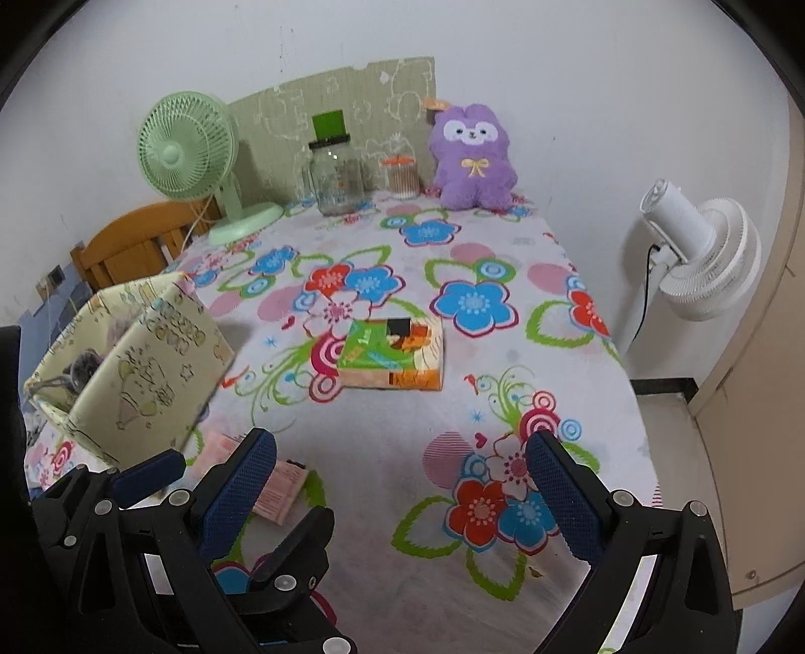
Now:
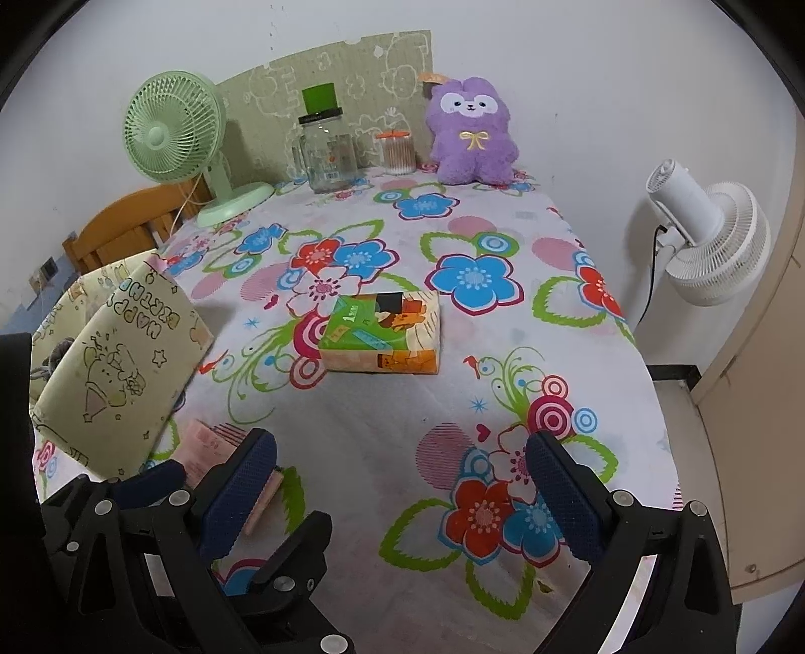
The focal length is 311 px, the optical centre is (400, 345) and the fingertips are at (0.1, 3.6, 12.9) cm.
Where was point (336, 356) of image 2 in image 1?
[352, 374]
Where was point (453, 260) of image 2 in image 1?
[454, 286]
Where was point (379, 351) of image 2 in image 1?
[391, 370]
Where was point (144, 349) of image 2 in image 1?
[173, 364]
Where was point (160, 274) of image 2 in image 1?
[188, 296]
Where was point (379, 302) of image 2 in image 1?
[390, 326]
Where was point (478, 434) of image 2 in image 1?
[476, 441]
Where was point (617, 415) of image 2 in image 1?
[601, 425]
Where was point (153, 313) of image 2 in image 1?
[182, 331]
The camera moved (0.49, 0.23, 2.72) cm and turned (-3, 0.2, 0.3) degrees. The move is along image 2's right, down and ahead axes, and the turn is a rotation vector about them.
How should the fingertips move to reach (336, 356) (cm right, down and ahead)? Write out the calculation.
Same point in image 1: (352, 374)
Lens distortion: small
Corrected for the turn = (352, 374) rotated by (3, -0.2, -0.3) degrees = (351, 358)
Parallax in x = 351 - 336 = 15 px
Pixels from centre = 351 - 400 = -49 px
Depth = (focal length · move right - pixels from centre · move ahead) / parallax = (311 · 0.49 - (-49) · 2.72) / 15 = (152.39 - (-133.28)) / 15 = 285.67 / 15 = 19.0 cm
Right of the camera = (x - centre x) · depth / focal length = (336 - 400) · 19.0 / 311 = -3.9 cm
Down from the camera = (y - centre y) · depth / focal length = (356 - 345) · 19.0 / 311 = 0.7 cm
Offset = (right, down, depth) - fingertips = (-3.9, 0.7, 19.0) - (0.1, 3.6, 12.9) = (-4.0, -2.9, 6.1) cm
Between the fingers? no
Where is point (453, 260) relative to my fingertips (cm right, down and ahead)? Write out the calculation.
Same point in image 1: (454, 286)
Lens distortion: small
Corrected for the turn = (454, 286) rotated by (3, -0.2, -0.3) degrees = (453, 269)
Parallax in y = 269 - 260 = 9 px, too small to triangulate
Estimated depth ≈ 27.0 cm
Right of the camera ≈ 4.8 cm
Down from the camera ≈ -7.6 cm
Offset = (right, down, depth) - fingertips = (4.8, -7.6, 27.0) - (0.1, 3.6, 12.9) = (4.7, -11.2, 14.1) cm
Between the fingers? no
